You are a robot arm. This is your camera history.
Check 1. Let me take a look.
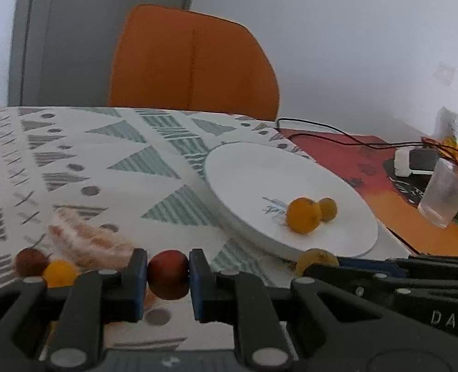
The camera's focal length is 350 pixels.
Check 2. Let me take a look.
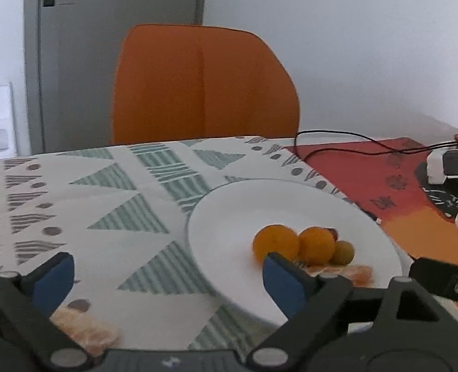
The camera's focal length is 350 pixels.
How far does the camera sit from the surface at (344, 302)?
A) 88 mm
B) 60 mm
A)
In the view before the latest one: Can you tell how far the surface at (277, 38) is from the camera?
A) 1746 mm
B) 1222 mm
B)
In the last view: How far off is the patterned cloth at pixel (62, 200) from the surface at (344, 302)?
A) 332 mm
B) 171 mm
A)
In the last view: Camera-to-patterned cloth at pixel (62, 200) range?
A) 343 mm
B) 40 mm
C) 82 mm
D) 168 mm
A)
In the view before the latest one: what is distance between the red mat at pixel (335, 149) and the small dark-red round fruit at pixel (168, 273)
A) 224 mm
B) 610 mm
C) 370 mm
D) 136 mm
B)
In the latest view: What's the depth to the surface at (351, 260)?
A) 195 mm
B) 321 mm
B)
